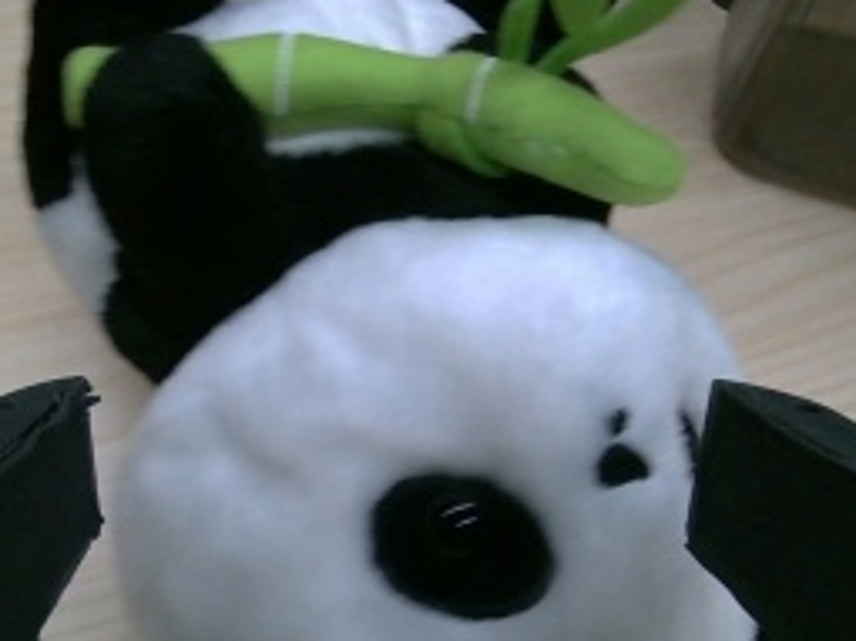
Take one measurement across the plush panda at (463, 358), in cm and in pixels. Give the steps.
Real size ~ 10.1 cm
Endpoints: (146, 416), (708, 315)
Size in the image = sqrt((708 - 146)**2 + (416 - 315)**2) = 571 px
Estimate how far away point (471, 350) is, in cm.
11.1
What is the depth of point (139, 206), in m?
0.140
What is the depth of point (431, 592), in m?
0.110
